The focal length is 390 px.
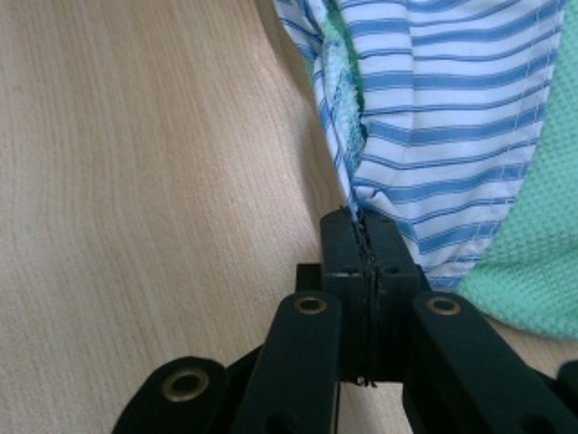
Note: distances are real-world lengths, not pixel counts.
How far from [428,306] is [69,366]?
0.094 metres

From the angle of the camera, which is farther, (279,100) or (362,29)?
(279,100)

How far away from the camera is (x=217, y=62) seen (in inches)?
5.27

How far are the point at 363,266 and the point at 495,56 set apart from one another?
8.4cm

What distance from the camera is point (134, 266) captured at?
0.376 feet

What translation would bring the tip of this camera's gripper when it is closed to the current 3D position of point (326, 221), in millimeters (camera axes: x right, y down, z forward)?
(-9, -5, -20)

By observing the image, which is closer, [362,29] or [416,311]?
[416,311]

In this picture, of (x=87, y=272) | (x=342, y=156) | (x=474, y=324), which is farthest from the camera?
(x=87, y=272)

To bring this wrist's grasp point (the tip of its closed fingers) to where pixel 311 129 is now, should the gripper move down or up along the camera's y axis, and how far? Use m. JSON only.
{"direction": "up", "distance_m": 0.035}

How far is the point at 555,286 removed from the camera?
0.110 meters

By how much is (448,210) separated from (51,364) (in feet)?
0.361

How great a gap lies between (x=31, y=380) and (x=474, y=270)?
0.383 feet

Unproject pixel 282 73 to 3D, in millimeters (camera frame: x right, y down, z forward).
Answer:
(-2, -49, 134)

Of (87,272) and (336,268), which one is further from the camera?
(87,272)

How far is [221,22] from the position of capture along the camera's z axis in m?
0.138

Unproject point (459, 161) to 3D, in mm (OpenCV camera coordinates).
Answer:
(46, -15, 101)

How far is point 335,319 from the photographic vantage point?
66mm

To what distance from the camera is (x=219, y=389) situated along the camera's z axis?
55 millimetres

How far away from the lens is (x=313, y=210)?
0.122m

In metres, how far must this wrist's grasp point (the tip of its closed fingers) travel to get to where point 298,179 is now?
0.027

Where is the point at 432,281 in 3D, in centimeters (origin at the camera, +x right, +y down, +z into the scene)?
(3.5, 1.6, 9.4)

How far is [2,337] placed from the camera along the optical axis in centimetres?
10.8

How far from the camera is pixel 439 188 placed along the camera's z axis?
99mm

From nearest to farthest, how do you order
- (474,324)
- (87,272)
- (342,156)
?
(474,324) < (342,156) < (87,272)

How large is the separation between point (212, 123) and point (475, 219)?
84mm

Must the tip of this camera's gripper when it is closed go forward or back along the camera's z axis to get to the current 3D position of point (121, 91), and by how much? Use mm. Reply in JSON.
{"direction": "forward", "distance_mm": 18}

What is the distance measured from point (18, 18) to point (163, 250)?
9.1cm
